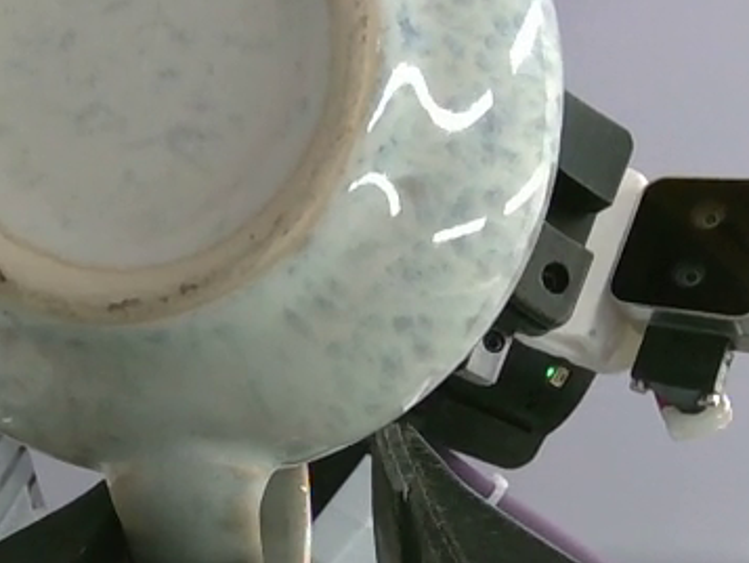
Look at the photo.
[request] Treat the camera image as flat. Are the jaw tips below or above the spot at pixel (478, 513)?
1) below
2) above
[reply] 2) above
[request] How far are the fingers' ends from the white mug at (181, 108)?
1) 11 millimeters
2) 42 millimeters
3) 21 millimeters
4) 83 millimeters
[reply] 4) 83 millimeters
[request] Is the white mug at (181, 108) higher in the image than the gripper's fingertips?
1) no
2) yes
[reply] 2) yes
